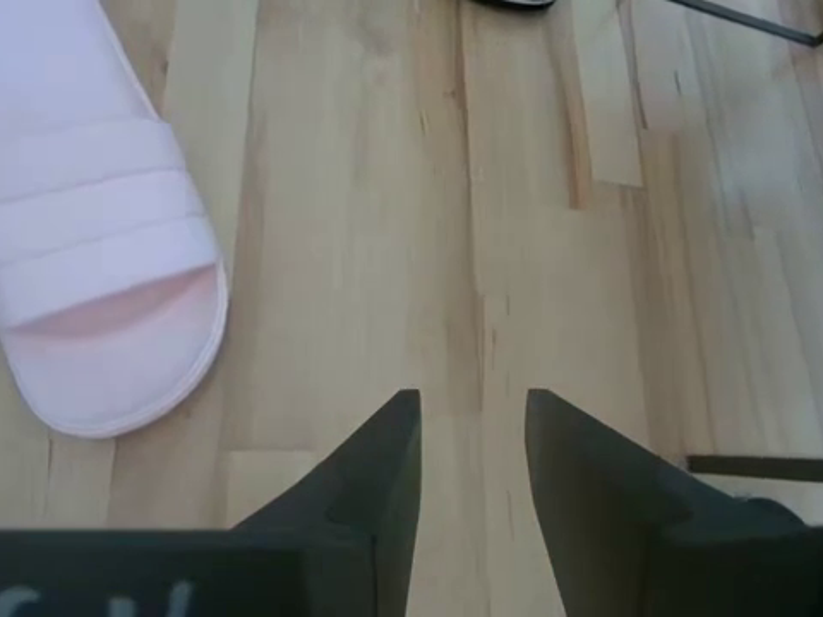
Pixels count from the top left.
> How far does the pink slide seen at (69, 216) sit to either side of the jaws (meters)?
Something like 0.160 m left.
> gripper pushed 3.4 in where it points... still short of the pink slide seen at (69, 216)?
yes
